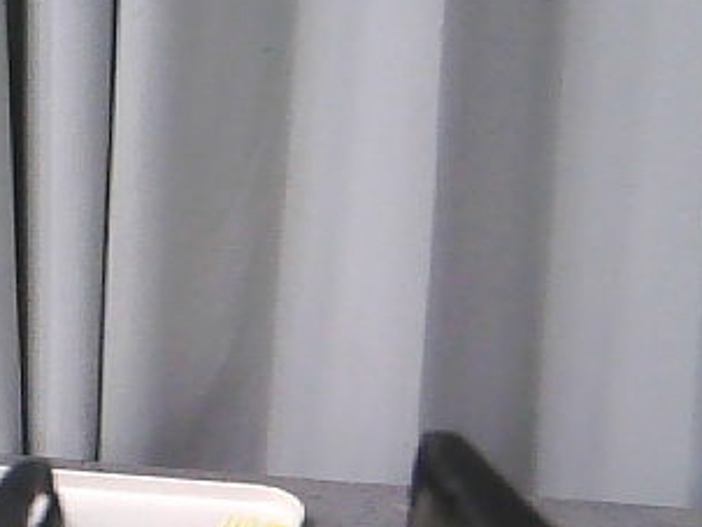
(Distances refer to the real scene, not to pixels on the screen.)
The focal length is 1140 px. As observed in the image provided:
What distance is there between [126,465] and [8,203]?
198 mm

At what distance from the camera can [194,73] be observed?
0.733m

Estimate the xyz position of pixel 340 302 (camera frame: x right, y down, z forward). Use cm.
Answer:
(-0.7, 2.7, 78.0)

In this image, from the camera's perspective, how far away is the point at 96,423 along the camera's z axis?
0.788 metres

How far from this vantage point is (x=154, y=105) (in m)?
0.725

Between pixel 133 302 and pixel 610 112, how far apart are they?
330 millimetres

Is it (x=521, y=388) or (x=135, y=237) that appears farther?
(x=521, y=388)

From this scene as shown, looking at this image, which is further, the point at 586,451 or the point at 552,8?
the point at 586,451

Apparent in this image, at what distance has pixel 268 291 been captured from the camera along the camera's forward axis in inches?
31.96

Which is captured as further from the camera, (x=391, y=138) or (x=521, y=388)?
(x=521, y=388)

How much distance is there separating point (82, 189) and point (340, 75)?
0.186 metres

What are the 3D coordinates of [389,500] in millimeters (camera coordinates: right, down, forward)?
(23, 149, 737)

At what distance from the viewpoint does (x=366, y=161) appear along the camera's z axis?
2.443 ft

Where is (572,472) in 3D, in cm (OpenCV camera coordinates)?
(14.7, 14.0, 79.9)

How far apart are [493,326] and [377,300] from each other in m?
0.082

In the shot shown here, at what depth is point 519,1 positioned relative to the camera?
73.5 cm

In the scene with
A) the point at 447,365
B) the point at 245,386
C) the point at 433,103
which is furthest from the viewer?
the point at 245,386

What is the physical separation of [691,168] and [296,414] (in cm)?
31.1

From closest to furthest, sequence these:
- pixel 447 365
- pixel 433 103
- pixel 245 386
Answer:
pixel 433 103 → pixel 447 365 → pixel 245 386

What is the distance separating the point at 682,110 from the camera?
71.5 cm

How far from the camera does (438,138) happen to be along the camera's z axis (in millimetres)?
715

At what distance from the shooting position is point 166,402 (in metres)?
0.791

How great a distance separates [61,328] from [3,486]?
2.241ft
